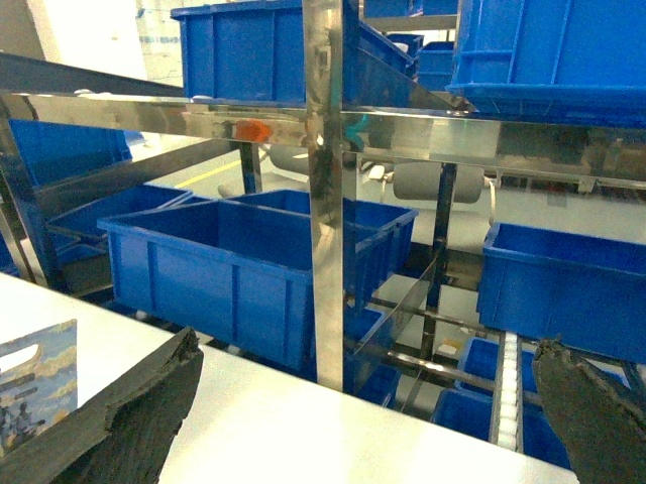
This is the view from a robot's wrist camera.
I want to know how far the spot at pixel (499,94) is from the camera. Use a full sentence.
Along the camera's viewing axis, the spot at pixel (499,94) is 29.0 cm out.

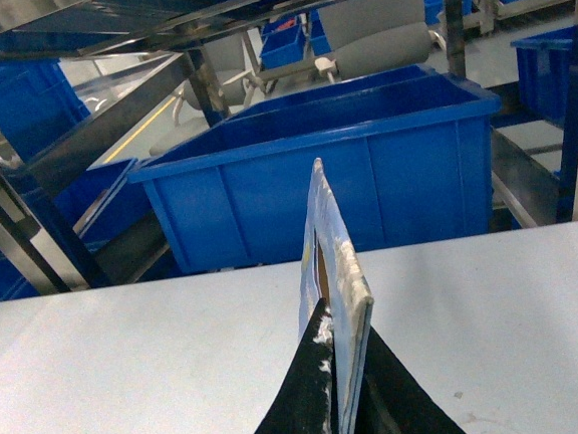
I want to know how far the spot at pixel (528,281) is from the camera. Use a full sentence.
Along the camera's viewing axis, the spot at pixel (528,281) is 35.8 cm out.

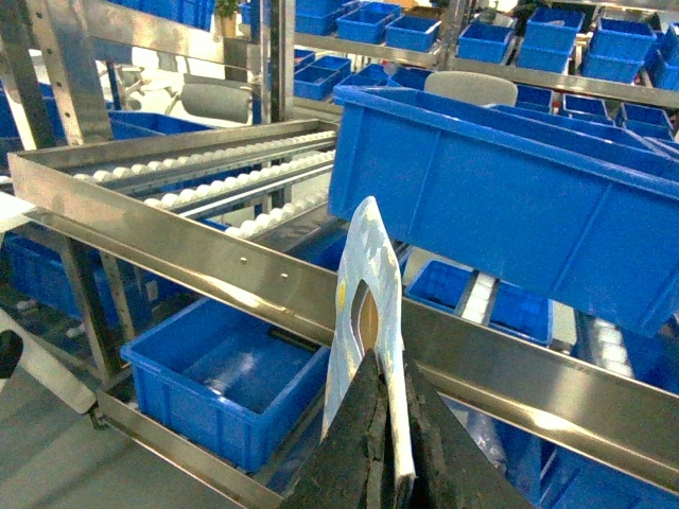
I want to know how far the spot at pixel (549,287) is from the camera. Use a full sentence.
Along the camera's viewing axis, the spot at pixel (549,287) is 53.1 cm out.

